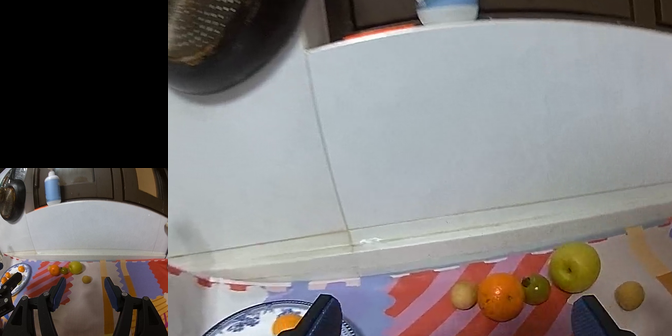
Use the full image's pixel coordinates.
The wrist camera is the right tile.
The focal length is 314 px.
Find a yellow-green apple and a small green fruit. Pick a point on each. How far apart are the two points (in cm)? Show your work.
Yellow-green apple: pixel (573, 266), depth ≈ 26.2 cm
Small green fruit: pixel (536, 288), depth ≈ 26.6 cm
Gap in the image plane ≈ 3.8 cm
Depth gap = 26.6 − 26.2 = 0.4 cm
Total distance = √(gap in the image plane² + depth gap²) = √(3.8² + 0.4²) = 3.8 cm
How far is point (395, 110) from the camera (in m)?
0.263
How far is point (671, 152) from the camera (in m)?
0.310
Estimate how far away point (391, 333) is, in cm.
26.2
